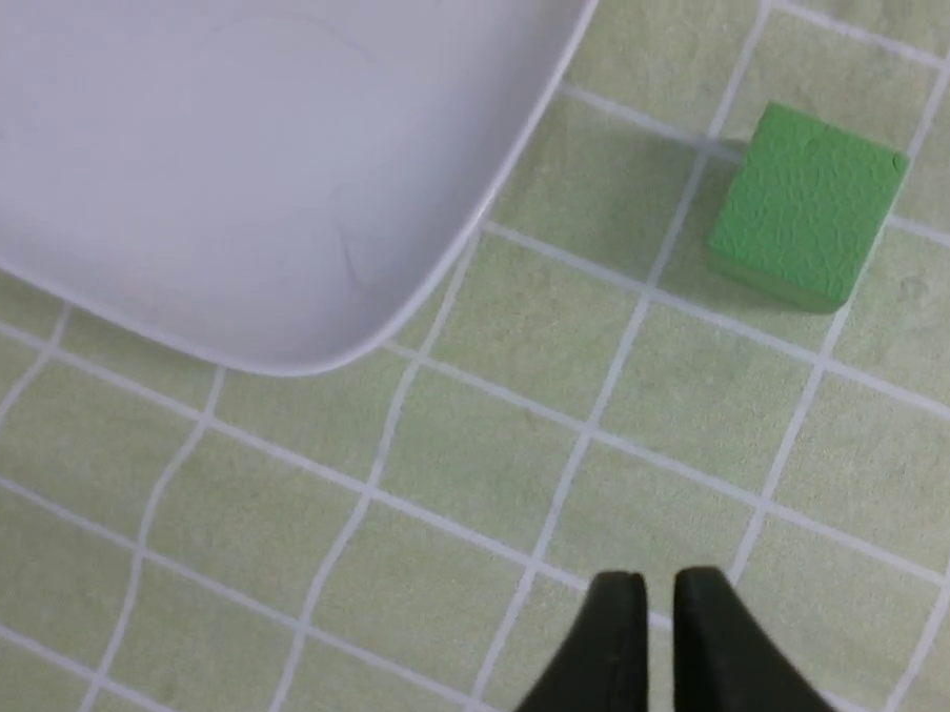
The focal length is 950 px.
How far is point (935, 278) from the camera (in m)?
0.245
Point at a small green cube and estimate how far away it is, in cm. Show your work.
Position in the image: (817, 180)
Edge pixels: (733, 179), (873, 240)
Span in the image = √((873 - 733)² + (240 - 179)²) = 153 px
Actual span ≈ 3.4 cm
Distance from the camera = focal length × actual span / span in the image = 950 × 3.4 / 153 = 21.1 cm
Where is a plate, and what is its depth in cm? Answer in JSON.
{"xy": [223, 164], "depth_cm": 25.8}
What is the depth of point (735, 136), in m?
0.250
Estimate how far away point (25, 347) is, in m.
0.267
